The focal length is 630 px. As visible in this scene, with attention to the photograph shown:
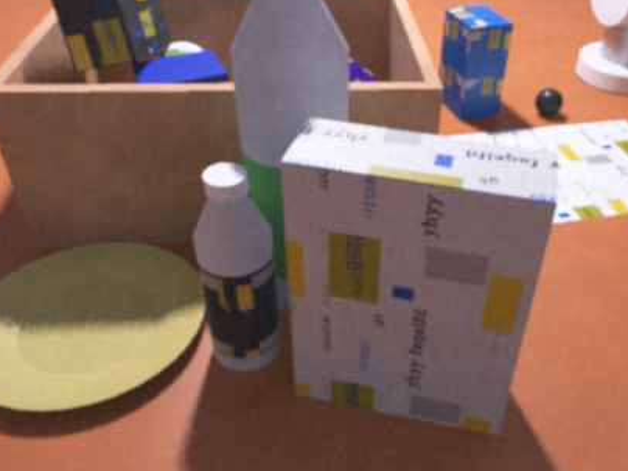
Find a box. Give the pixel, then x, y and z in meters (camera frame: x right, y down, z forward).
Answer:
[109,16], at (-0.192, -0.208, 0.625)

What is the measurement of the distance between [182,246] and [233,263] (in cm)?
21.9

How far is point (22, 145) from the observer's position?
599 mm

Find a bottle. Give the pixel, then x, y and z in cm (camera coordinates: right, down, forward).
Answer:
[237, 271], at (-5.5, 2.6, 46.8)

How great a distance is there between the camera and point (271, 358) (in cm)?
54.0

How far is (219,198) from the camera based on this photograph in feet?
1.461

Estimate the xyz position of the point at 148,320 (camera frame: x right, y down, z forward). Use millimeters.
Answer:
(-145, 76, 579)

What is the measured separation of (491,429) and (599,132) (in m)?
0.542

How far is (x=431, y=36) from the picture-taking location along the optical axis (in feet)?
3.725

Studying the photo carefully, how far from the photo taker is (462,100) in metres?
0.857

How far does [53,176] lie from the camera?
620 mm

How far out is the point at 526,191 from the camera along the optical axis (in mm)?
348

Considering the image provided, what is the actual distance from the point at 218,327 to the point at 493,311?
22.2cm

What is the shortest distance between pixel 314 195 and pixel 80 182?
12.78 inches

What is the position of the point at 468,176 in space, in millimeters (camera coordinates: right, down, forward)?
(90, -35, 362)

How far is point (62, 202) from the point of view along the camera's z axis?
2.094 ft

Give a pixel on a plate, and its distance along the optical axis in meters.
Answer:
(78, 325), 0.578 meters
